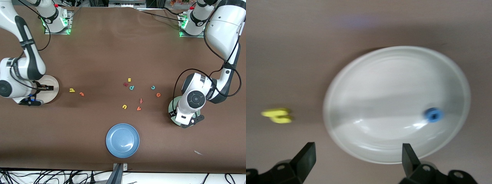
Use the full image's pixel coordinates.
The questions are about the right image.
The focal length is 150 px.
the beige plate at (391, 76) z-depth - 0.204 m.
sideways alignment to the beige plate at (391, 76) - Right: 0.041 m.
Own-frame vertical gripper shift toward the beige plate at (391, 76) - Up.
